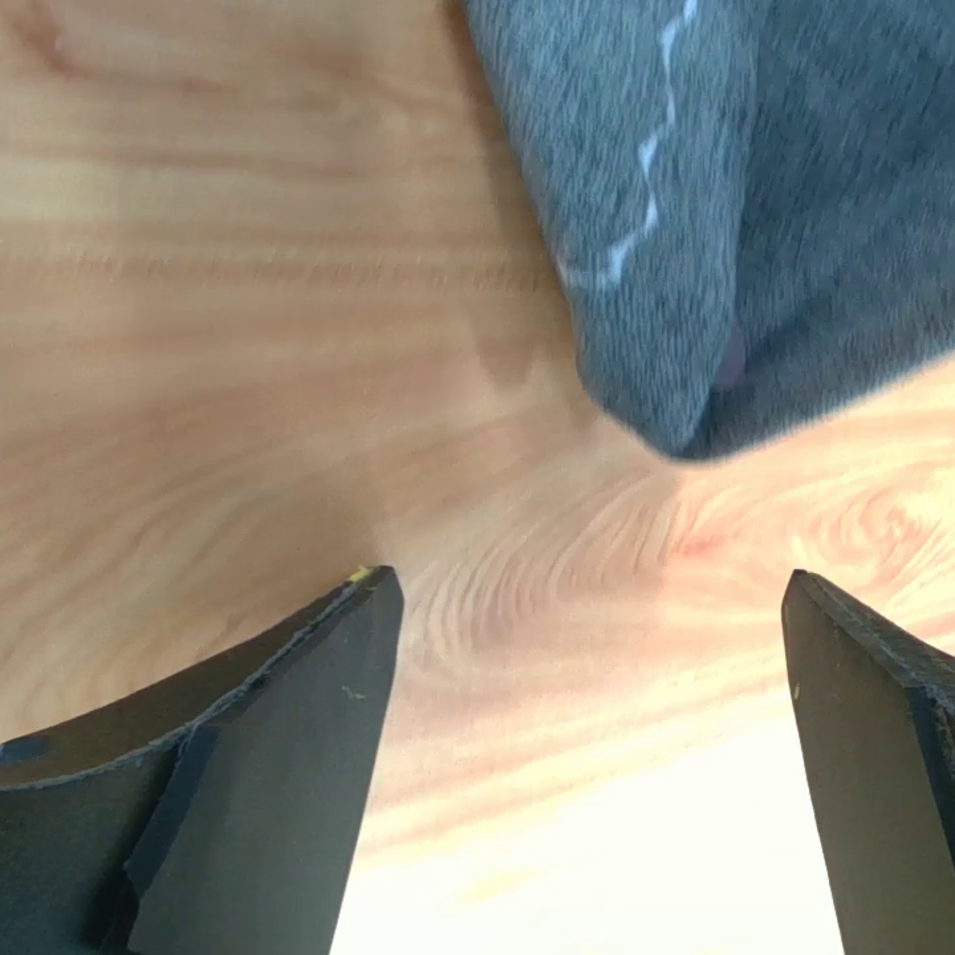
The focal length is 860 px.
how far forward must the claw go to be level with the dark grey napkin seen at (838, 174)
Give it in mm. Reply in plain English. Depth-wise, along the approach, the dark grey napkin seen at (838, 174) lies in front of the fingers by 75 mm.
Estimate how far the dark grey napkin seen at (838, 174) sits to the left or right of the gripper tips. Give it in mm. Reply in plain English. The horizontal offset in the image from the tool tip to the dark grey napkin seen at (838, 174) is 48 mm to the right.
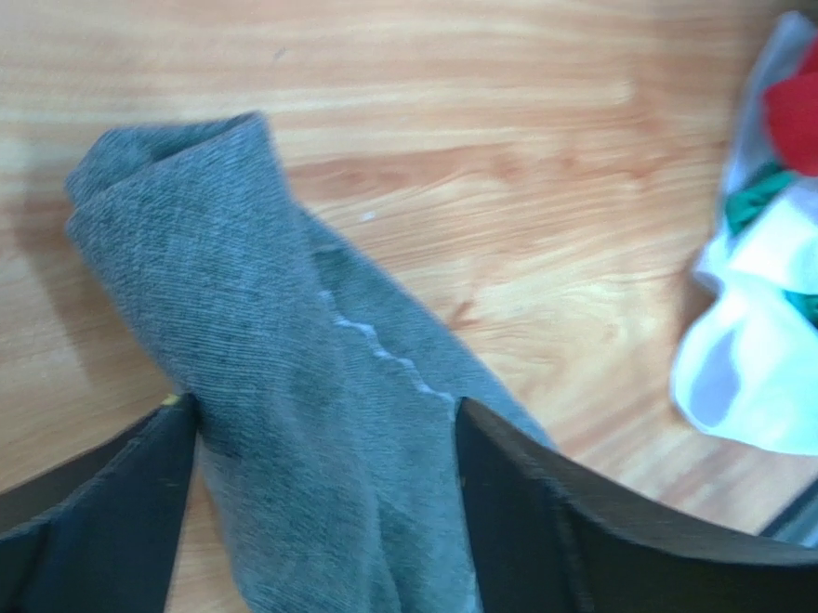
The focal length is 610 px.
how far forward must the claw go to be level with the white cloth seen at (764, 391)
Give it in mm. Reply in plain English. Depth-wise, along the approach, the white cloth seen at (764, 391) lies in front of the fingers by 119 mm.
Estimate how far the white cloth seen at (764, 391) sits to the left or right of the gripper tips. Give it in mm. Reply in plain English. The horizontal offset in the image from the tool tip to the white cloth seen at (764, 391) is 250 mm to the right.
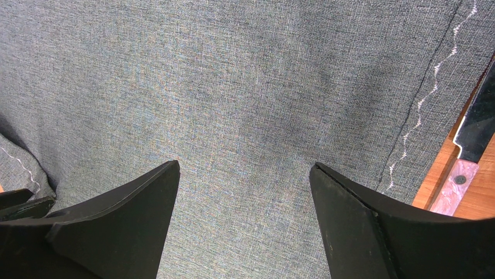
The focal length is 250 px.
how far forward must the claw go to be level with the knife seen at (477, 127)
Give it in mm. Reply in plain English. Depth-wise, along the approach, the knife seen at (477, 127) lies in front of the fingers by 18 mm.
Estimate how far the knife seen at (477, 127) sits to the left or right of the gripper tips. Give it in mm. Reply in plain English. The horizontal offset in the image from the tool tip to the knife seen at (477, 127) is 140 mm to the right.
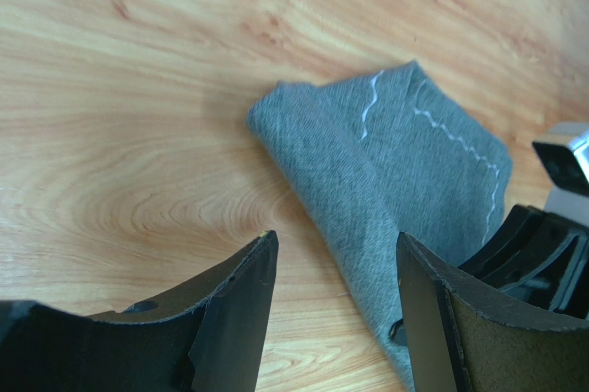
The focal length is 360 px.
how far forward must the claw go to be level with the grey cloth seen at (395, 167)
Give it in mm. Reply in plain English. Depth-wise, along the approach, the grey cloth seen at (395, 167) lies in front of the fingers by 104 mm.
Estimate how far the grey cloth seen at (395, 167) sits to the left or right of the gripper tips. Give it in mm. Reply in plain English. The horizontal offset in the image from the tool tip to the grey cloth seen at (395, 167) is 42 mm to the right.
